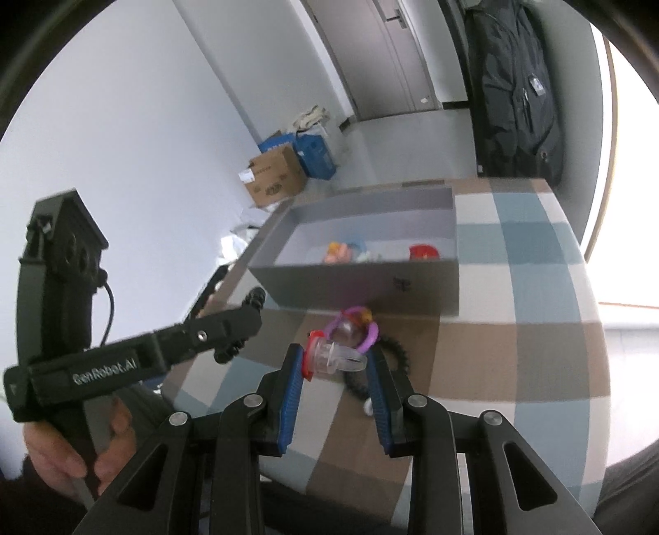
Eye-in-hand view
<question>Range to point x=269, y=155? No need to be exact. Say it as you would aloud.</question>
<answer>one hundred eight centimetres</answer>
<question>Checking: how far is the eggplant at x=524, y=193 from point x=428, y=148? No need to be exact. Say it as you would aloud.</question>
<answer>eggplant not found</answer>
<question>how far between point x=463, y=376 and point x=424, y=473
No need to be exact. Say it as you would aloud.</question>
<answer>thirteen centimetres</answer>
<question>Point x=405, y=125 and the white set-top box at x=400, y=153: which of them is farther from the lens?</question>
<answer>not in view</answer>
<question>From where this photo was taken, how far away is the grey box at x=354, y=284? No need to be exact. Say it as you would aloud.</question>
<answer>nineteen centimetres</answer>
